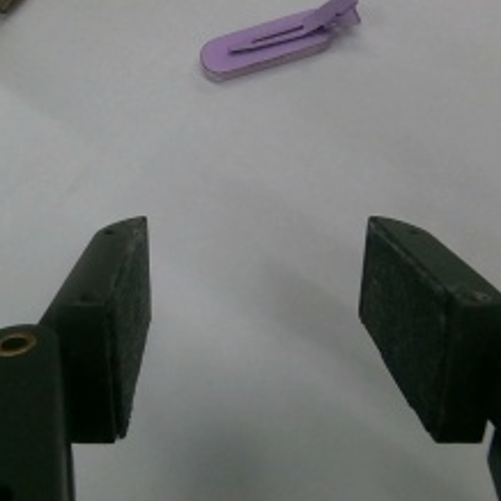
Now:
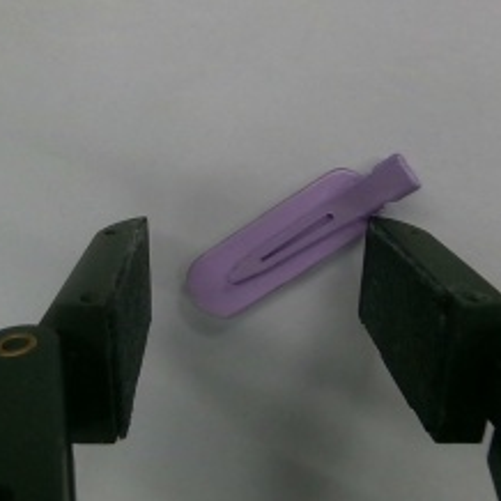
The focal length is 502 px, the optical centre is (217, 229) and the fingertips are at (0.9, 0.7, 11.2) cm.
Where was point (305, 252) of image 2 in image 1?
[285, 43]
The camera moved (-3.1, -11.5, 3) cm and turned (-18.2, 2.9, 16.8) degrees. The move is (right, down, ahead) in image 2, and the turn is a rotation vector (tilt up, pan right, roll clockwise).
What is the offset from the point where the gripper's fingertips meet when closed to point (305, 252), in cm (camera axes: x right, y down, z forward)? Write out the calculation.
Match in image 1: (285, 43)
Lens distortion: small
With the camera's turn undone = (285, 43) rotated by (18.2, -2.9, -16.8) degrees = (176, -179)
Disparity in y = -179 - 252 = -431 px
Pixels from centre = -179 - 229 = -408 px
Depth = (focal length * move down - pixels from centre * move ahead) / disparity = (502 * (-11.5) - (-408) * 3) / (-431) = (-5773 - (-1224)) / (-431) = -4549 / (-431) = 10.6 cm
Right of the camera = (x - centre x) * depth / focal length = (305 - 217) * 10.6 / 502 = 1.9 cm
Down from the camera = (y - centre y) * depth / focal length = (252 - 229) * 10.6 / 502 = 0.5 cm
From the fingertips = (right, down, depth) - fingertips = (1.9, 0.5, 10.6) - (0.9, 0.7, 11.2) = (1.0, -0.2, -0.6) cm
Between the fingers? yes
